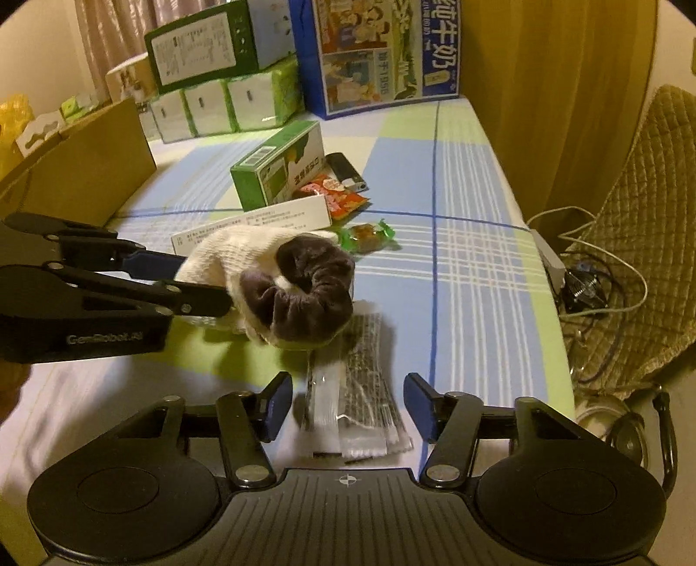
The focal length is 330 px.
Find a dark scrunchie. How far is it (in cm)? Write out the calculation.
Location: (300, 292)
Edge pixels: (261, 323), (353, 259)
Size in pixels = √((353 − 261)² + (323 − 259)²) = 112 px
Real size ≈ 5.4 cm
Distance = focal length × real size ÷ size in pixels = 330 × 5.4 ÷ 112 = 15.9 cm
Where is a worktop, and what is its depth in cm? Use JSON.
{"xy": [470, 261], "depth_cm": 23.6}
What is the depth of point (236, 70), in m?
0.375
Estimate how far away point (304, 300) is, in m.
0.147
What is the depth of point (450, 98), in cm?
50.4
